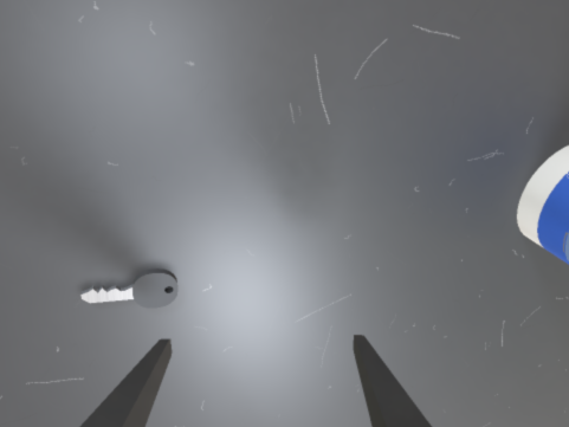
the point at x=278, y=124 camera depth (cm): 17.1
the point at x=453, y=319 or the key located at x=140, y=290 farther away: point at x=453, y=319
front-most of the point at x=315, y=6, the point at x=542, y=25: point at x=315, y=6
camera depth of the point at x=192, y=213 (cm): 17.9
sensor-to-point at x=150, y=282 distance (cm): 18.5
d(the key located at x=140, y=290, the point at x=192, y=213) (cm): 4.3
